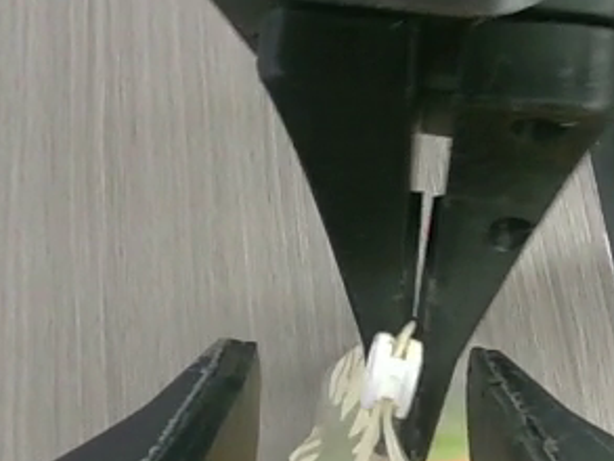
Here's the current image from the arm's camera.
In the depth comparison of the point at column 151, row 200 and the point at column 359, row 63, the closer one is the point at column 359, row 63.
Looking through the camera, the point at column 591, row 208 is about 449 millimetres away.
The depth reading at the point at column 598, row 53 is 110 millimetres.
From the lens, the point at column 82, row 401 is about 456 millimetres away.
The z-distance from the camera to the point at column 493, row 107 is 116 millimetres.
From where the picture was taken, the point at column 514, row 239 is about 148 millimetres away.
